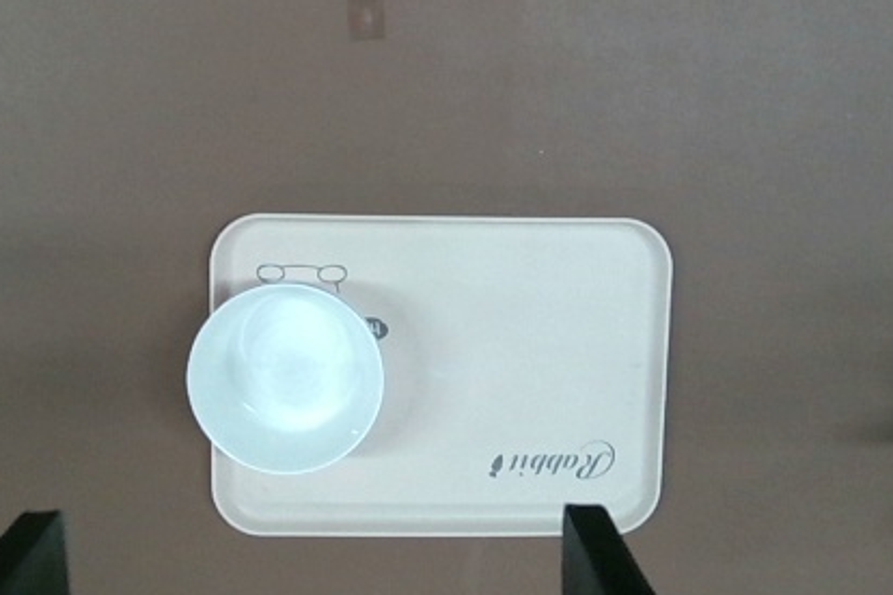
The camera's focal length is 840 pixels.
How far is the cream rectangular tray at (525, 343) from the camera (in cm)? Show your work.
Physical size ≈ 22.0 cm
Edges: (435, 535), (441, 218)
Apparent size = √((441 - 435)² + (535 - 218)²) = 317 px
Distance = focal length · physical size / apparent size = 840 · 22.0 / 317 = 58.3 cm
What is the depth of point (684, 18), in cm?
54.8
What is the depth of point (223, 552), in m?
0.58
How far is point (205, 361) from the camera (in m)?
0.52
